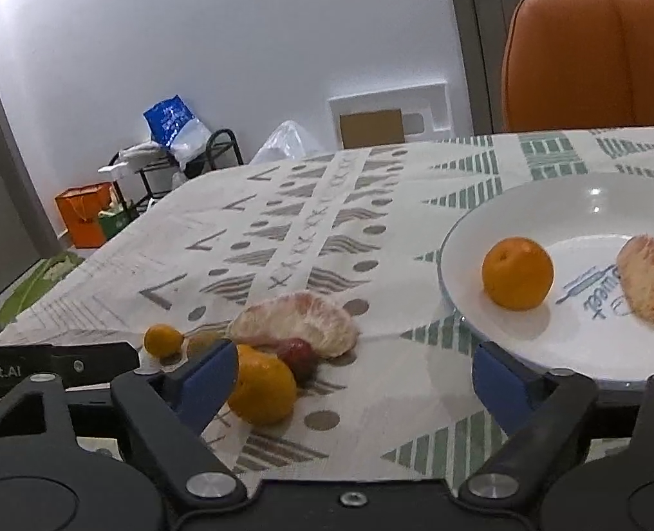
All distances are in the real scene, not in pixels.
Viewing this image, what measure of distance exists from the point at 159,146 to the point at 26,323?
1.65 m

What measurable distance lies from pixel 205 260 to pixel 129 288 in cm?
7.8

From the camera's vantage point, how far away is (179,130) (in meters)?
1.93

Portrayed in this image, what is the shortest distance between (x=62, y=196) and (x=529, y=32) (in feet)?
8.29

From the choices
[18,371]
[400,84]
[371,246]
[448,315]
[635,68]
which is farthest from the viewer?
[400,84]

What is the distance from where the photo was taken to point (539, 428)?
0.07 m

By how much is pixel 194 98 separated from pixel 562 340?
202.3 cm

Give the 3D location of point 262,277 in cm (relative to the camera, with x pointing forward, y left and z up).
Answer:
(36.7, 4.9, -1.0)

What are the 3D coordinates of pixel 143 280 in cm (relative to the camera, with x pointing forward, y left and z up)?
(42.1, 16.9, -1.6)

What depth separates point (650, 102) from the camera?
2.043ft

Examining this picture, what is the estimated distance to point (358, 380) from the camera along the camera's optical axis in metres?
0.26

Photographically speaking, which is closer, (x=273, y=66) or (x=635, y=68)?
(x=635, y=68)

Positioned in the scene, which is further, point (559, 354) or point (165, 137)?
point (165, 137)

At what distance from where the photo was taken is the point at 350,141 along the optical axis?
179.5 centimetres

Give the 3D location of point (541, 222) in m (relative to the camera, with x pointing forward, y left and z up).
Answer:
(0.310, -0.149, 0.029)

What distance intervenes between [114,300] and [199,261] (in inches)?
3.43

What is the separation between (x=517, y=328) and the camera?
0.25 meters

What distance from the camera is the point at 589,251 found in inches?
11.40

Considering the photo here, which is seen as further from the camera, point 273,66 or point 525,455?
point 273,66

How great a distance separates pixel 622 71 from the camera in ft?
2.05

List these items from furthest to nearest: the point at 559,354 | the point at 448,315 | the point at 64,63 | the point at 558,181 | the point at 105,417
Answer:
the point at 64,63
the point at 558,181
the point at 448,315
the point at 559,354
the point at 105,417

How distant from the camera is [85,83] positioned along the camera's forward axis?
82.74 inches

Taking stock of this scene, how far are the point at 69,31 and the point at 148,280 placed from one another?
88.11 inches
